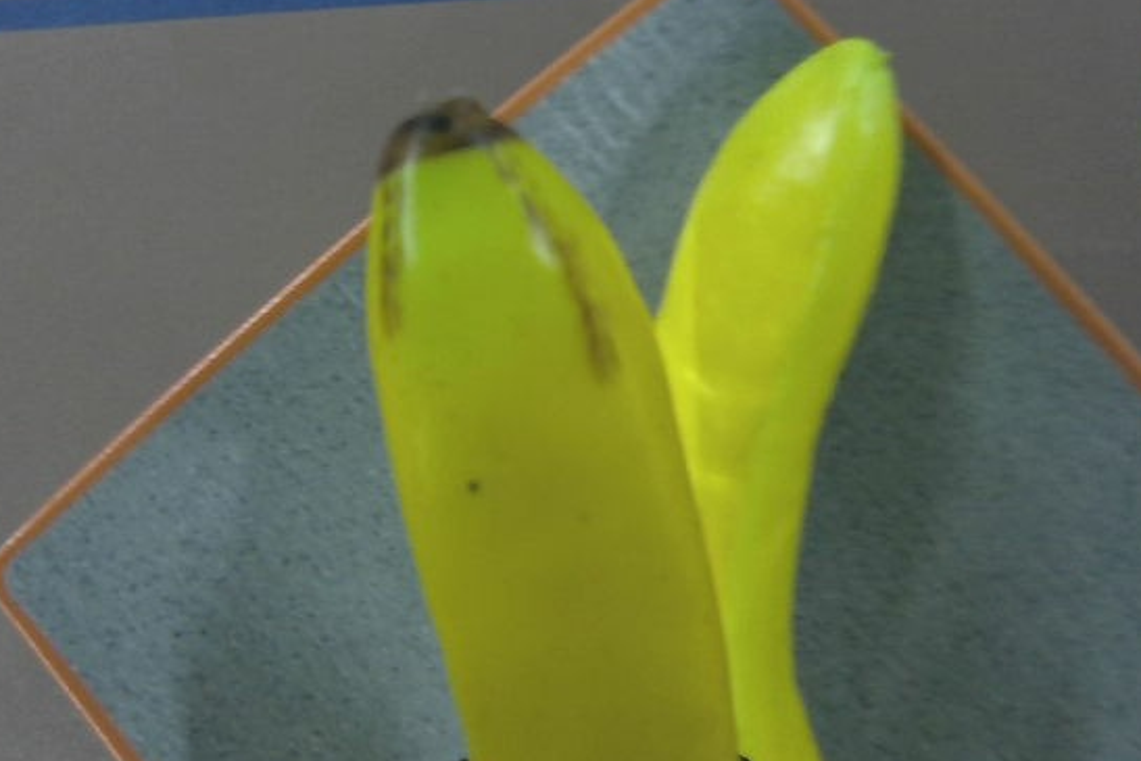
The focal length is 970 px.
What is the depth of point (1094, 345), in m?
0.20
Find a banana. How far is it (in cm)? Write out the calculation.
Pixel: (524, 397)
Edge pixels: (397, 488), (673, 423)
Apparent size = sqrt((673 - 397)^2 + (488 - 423)^2) = 284 px
True size ≈ 3.3 cm
Distance = focal length * true size / apparent size = 970 * 3.3 / 284 = 11.3 cm
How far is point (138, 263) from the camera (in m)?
0.27
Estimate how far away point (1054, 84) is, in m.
0.26
